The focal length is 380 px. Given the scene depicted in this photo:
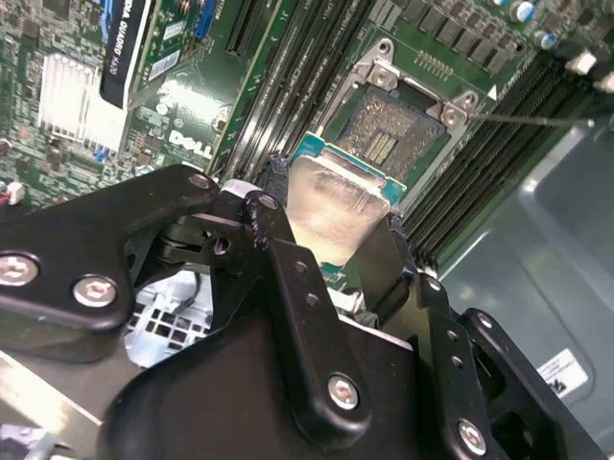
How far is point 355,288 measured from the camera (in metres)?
0.29

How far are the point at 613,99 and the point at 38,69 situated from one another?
308mm

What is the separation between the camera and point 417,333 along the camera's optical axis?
96 mm

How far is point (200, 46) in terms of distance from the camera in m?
0.20

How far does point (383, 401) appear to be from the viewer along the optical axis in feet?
0.24

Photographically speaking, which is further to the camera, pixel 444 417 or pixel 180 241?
pixel 180 241

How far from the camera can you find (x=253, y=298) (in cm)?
9.0

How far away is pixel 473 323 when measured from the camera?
0.11 m

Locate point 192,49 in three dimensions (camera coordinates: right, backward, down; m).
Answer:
(-0.057, -0.193, -0.091)

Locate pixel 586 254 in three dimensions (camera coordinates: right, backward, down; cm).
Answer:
(13.7, -18.3, 1.3)

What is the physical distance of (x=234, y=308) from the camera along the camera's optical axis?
9.6 centimetres

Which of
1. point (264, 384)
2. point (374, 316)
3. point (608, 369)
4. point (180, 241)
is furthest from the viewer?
point (608, 369)

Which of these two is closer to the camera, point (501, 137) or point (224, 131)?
point (224, 131)

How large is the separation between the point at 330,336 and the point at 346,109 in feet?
0.54

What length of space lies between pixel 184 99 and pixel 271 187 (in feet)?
0.38

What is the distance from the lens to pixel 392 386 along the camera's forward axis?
0.08 metres

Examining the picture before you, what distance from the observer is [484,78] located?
0.660ft

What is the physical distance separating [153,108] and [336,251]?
13.7 centimetres

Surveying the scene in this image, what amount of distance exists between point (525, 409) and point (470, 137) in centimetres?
16.8

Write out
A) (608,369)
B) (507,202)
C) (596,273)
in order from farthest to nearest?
(507,202) > (596,273) > (608,369)

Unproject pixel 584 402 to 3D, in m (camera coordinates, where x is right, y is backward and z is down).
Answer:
(0.117, -0.157, 0.073)

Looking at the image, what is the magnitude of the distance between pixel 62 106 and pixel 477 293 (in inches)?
10.35

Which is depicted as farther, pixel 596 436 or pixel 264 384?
pixel 596 436
